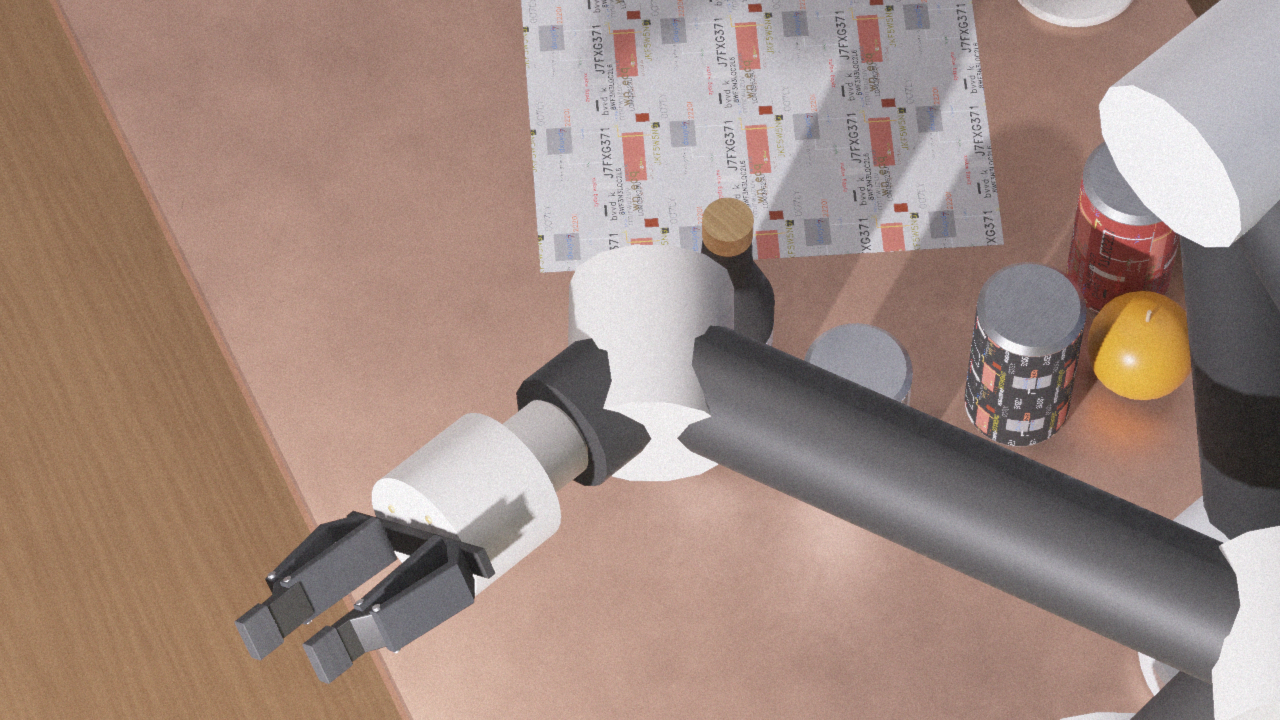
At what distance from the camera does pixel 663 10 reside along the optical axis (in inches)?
114.71

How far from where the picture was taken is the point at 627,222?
2.833 meters

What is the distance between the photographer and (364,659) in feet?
11.413

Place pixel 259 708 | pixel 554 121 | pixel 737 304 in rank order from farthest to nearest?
pixel 259 708 → pixel 554 121 → pixel 737 304

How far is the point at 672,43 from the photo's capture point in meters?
2.901

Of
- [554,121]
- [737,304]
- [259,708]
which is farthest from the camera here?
[259,708]

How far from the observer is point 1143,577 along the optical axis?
2296 millimetres

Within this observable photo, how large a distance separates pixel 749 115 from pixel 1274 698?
2.486ft

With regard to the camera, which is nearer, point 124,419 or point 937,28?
point 937,28

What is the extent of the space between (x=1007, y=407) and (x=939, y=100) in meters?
0.264

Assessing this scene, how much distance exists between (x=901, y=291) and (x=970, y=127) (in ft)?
0.436

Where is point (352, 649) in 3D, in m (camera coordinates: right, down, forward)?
(-0.150, 0.151, 2.298)

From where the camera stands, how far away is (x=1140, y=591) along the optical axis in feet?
7.529

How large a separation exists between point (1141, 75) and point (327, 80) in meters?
0.792

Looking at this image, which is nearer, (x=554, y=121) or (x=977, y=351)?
(x=977, y=351)

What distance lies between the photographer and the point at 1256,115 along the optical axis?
7.288 feet

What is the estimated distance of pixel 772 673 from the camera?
8.777 ft

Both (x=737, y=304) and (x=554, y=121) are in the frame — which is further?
(x=554, y=121)

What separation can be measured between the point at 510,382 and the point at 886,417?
461 mm

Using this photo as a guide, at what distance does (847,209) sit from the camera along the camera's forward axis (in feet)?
9.311

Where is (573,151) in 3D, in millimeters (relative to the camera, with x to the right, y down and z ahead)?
(-43, -135, 2859)

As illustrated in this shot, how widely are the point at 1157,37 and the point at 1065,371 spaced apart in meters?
0.322

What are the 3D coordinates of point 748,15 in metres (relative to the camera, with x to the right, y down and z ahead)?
(0.072, -0.227, 2.912)
